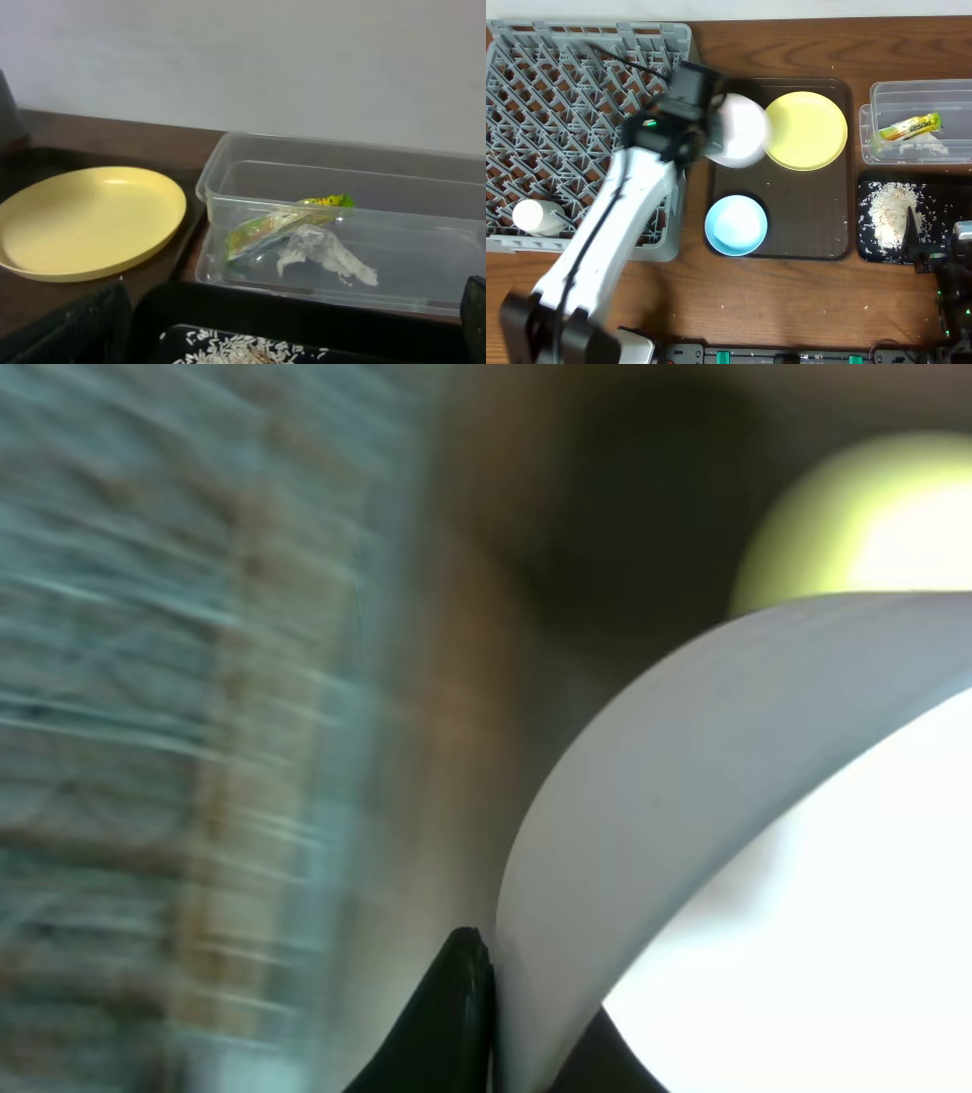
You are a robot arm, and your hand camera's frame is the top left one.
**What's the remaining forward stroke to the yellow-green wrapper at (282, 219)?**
about 17.0 centimetres

